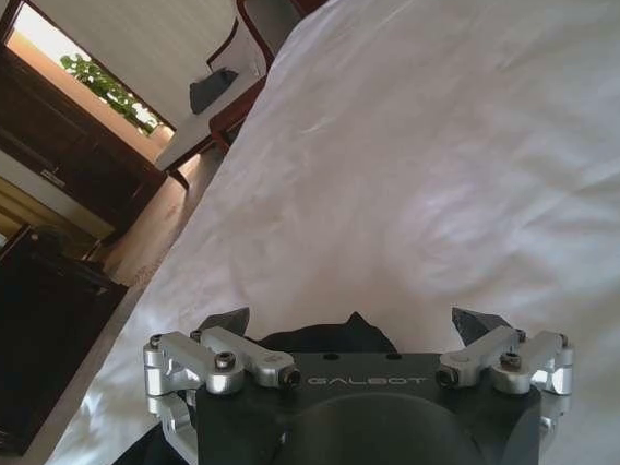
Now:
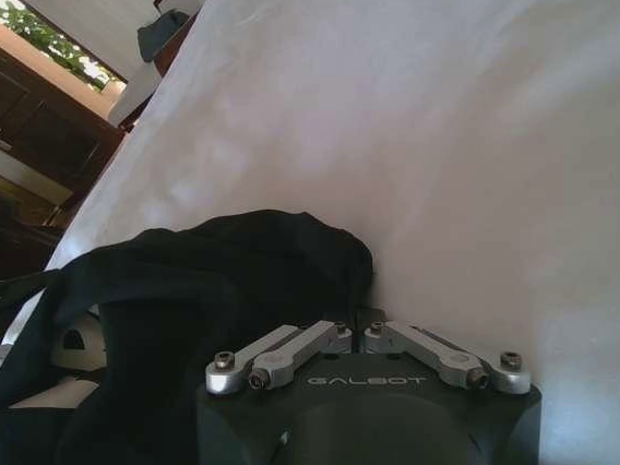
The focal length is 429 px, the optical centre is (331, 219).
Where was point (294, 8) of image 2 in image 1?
[353, 134]
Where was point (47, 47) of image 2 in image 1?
[106, 94]
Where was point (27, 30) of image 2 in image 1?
[91, 79]
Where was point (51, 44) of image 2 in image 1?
[110, 91]
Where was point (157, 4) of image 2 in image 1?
[210, 63]
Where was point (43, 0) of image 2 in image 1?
[109, 56]
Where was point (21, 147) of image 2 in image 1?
[73, 185]
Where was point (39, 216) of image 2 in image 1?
[82, 250]
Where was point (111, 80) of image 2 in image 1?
[160, 125]
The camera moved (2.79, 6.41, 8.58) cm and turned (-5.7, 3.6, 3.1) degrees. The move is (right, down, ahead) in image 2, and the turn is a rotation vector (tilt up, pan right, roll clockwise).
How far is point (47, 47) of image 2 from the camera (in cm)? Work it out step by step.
Match in image 1: (106, 94)
Lens distortion: small
Corrected for the turn = (106, 94) rotated by (5.7, -3.6, -3.1) degrees = (54, 55)
Shift in y = 55 - 47 = 8 px, too small to triangulate
Depth ≈ 412.2 cm
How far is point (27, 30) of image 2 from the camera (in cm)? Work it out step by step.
Match in image 1: (91, 79)
Lens distortion: small
Corrected for the turn = (91, 79) rotated by (5.7, -3.6, -3.1) degrees = (35, 39)
Shift in y = 39 - 30 = 9 px, too small to triangulate
Depth ≈ 393.1 cm
